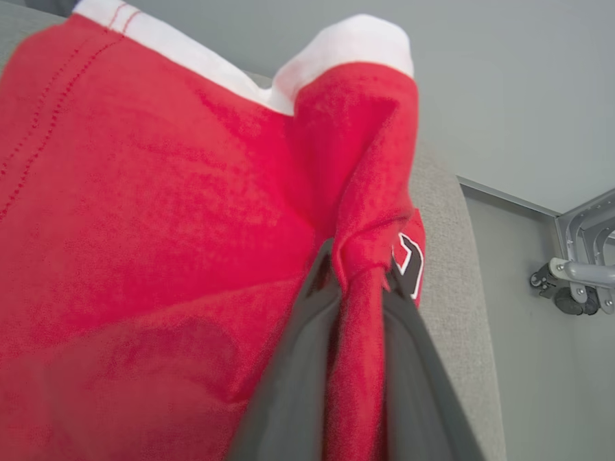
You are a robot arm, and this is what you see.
> How far from the camera would you say pixel (477, 46) is? No need to be exact. Say it as you would aloud.
seventeen inches
> what is distance of pixel (485, 99) to the camera
No need to be exact. Say it as you would aloud.
twenty inches
> From this vantage point, how far off is pixel (474, 56)? No need to be exact. Say it as you would aloud.
eighteen inches
